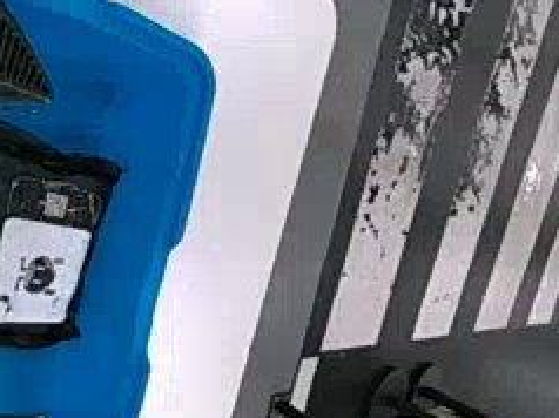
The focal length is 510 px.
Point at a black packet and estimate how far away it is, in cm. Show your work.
Pixel: (45, 196)
Endpoints: (11, 345), (55, 150)
Size in the image = sqrt((55 - 11)^2 + (345 - 150)^2) = 200 px
True size ≈ 12.8 cm
Depth = focal length * true size / size in the image = 510 * 12.8 / 200 = 32.6 cm
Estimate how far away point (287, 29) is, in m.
0.428
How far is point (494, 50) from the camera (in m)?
2.185
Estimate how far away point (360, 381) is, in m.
2.273
